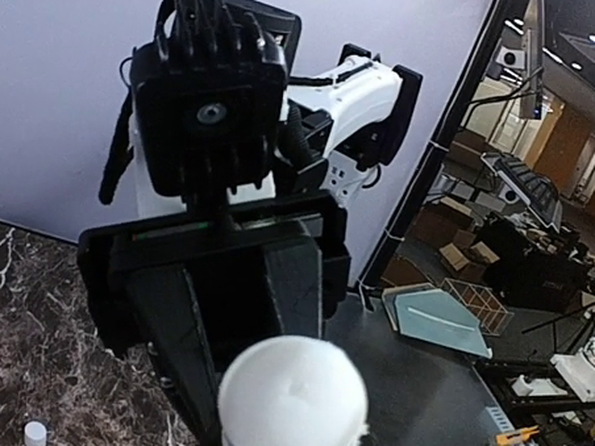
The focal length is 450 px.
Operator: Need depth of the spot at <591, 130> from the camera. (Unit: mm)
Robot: 4553 mm.
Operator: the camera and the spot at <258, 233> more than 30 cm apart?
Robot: No.
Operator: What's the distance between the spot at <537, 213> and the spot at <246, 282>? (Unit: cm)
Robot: 69.2 cm.
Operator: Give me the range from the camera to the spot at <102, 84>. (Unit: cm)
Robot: 66.0 cm.
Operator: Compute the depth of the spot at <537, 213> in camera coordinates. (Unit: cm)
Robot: 69.8 cm.
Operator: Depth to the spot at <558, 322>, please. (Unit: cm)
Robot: 347.8 cm.
